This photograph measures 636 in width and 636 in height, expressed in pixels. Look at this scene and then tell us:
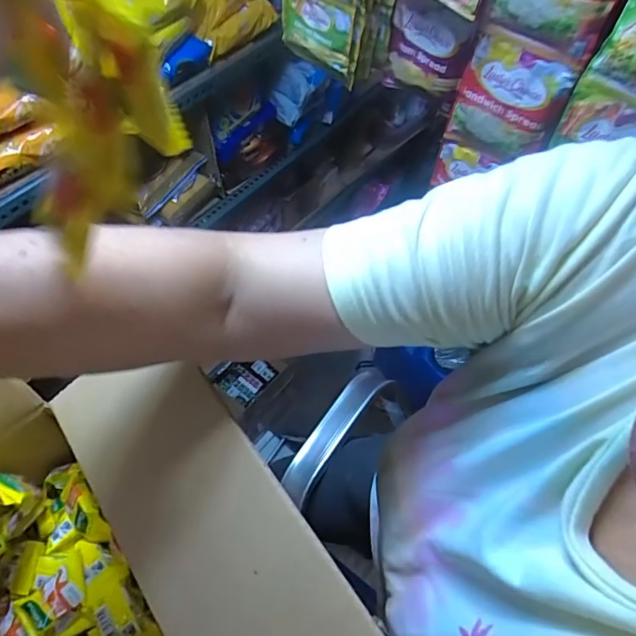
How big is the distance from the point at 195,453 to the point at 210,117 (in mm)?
895

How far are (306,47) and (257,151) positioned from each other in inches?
26.64

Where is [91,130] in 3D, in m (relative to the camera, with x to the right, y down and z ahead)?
(-0.076, -0.063, 0.156)

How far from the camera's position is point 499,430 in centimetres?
25.4

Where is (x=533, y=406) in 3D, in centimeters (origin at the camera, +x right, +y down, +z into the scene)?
(10.9, 4.4, 23.3)

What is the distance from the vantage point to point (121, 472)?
0.31 m

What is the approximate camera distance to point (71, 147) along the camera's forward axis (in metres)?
0.16

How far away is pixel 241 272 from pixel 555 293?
0.509 ft

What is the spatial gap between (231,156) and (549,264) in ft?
3.44

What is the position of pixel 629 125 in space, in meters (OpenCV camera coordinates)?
(0.255, -0.157, 0.379)

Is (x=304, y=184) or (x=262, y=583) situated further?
(x=304, y=184)

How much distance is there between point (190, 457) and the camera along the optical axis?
321 millimetres

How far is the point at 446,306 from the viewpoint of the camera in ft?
0.74

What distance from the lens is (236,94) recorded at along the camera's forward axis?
102.5 cm

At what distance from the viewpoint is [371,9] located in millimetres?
490

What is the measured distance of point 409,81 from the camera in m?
0.54

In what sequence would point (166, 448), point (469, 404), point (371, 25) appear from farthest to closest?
1. point (371, 25)
2. point (166, 448)
3. point (469, 404)

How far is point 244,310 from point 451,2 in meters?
0.37

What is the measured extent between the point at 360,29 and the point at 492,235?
0.40 meters

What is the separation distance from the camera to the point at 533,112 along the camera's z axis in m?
0.46

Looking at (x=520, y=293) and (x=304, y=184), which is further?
(x=304, y=184)

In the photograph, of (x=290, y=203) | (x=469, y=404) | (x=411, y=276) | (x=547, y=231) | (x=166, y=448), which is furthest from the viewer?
(x=290, y=203)

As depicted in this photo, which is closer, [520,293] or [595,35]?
[520,293]
